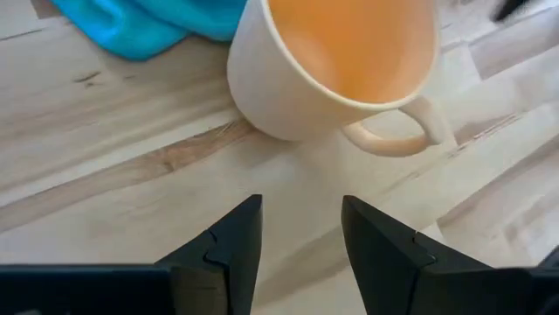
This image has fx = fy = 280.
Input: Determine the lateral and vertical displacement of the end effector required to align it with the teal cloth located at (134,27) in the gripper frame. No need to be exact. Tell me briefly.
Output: You'd move 9cm to the left and 7cm up.
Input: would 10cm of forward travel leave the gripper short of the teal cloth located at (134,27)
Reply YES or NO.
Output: NO
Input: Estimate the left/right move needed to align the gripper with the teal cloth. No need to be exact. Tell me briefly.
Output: About 9cm to the left.
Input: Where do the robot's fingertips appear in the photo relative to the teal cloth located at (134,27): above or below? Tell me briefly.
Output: The robot's fingertips appear below the teal cloth located at (134,27) in the photo.
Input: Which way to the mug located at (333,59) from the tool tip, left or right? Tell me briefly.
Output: Right, judging by the image.
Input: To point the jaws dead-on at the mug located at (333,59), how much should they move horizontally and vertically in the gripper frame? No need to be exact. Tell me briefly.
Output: Move 2cm to the right and 5cm up.
